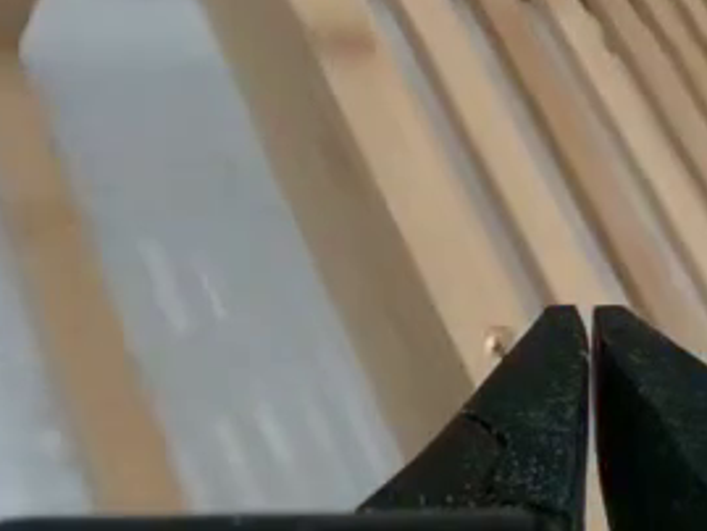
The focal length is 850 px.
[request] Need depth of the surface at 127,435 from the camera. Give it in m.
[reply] Approx. 0.291m
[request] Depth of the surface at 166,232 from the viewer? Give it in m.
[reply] Approx. 0.340m
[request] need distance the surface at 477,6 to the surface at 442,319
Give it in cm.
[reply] Approx. 9.3cm
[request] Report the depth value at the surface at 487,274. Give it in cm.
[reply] Approx. 16.0cm
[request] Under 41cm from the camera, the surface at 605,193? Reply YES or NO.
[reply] YES
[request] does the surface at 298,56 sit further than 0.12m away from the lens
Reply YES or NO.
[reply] YES
